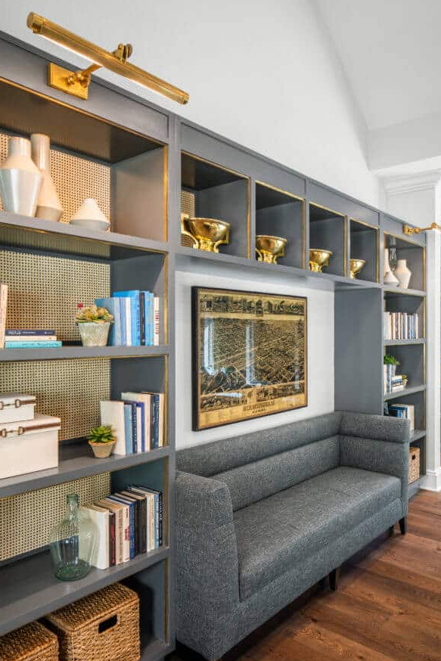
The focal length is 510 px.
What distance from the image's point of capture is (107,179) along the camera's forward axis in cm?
234

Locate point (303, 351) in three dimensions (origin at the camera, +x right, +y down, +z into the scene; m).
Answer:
(0.61, 0.15, 3.73)

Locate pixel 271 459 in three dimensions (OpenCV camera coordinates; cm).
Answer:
(32, 80, 313)

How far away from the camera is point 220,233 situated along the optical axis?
8.42 feet

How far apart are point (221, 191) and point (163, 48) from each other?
78cm

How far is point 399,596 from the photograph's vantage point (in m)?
2.73

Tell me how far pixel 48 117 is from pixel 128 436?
1.22 m

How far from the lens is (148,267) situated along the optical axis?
7.17 ft

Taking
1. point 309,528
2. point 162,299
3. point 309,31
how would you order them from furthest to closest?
1. point 309,31
2. point 309,528
3. point 162,299

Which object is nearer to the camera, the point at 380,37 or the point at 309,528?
the point at 309,528

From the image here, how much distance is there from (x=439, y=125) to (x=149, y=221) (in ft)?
10.4

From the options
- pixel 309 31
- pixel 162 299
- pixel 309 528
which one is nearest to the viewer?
pixel 162 299

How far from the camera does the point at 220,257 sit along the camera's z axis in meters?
2.43

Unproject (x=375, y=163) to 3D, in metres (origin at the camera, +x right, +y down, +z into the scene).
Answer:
(1.39, -1.49, 4.58)

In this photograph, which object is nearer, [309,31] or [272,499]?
[272,499]

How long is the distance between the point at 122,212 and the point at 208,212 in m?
0.63

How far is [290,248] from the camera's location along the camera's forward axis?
3.08m

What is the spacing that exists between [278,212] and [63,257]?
1.49 meters

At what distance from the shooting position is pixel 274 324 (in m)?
3.43

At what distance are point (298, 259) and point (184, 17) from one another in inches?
57.2

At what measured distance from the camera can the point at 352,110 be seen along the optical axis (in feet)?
14.5

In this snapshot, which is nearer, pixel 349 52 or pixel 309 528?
pixel 309 528

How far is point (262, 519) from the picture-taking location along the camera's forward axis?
2.63m
